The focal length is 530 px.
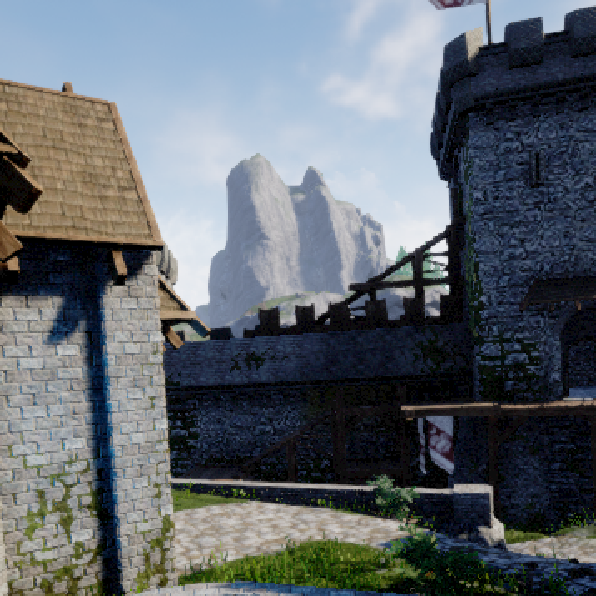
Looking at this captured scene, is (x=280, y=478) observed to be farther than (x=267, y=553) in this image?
Yes

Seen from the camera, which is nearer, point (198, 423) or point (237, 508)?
point (237, 508)

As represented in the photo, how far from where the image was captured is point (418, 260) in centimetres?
3088

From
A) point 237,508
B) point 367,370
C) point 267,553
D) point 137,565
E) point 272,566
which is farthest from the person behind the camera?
point 367,370

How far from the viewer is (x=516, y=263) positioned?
2666cm

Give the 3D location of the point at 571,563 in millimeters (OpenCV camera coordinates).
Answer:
(5229, 5100, 9848)

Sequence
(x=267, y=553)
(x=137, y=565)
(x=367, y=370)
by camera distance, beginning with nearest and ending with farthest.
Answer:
(x=137, y=565) < (x=267, y=553) < (x=367, y=370)

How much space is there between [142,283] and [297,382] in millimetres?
20977

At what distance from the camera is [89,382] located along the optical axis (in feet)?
27.3

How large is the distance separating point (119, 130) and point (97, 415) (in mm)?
5357

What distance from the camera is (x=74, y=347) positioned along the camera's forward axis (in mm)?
8285

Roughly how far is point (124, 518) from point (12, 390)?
2.68m

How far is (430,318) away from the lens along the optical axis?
98.0 feet

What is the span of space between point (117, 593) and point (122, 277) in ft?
17.1

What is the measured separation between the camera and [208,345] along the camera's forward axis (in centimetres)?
2983

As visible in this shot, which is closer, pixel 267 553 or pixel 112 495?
pixel 112 495

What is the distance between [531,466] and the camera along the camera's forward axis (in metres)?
24.7

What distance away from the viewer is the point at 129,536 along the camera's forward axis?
806cm

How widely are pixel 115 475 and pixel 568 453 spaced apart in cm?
2295

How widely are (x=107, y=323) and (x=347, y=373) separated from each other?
70.9 feet

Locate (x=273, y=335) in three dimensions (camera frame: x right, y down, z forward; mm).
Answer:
(-1458, 2299, 30576)

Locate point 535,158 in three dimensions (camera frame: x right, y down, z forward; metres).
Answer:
(10.82, -6.10, 26.94)

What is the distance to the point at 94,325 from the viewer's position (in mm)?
8530
